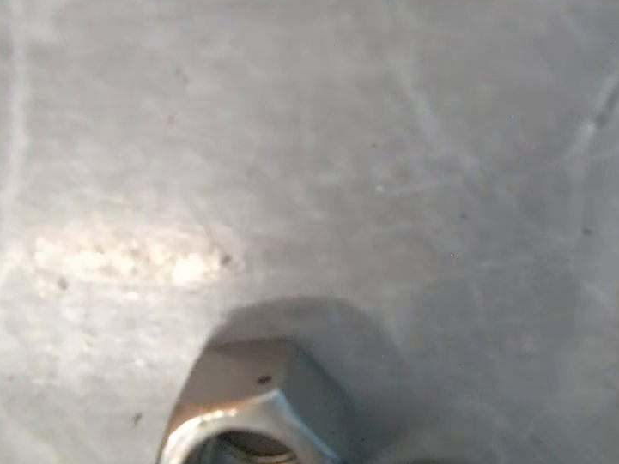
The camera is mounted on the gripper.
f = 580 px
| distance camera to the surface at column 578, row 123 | 66mm |
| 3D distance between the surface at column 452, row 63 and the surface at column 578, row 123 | 17mm |
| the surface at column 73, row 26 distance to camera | 71mm |
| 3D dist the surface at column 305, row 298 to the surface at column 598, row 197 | 41mm |
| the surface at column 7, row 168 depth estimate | 80mm |
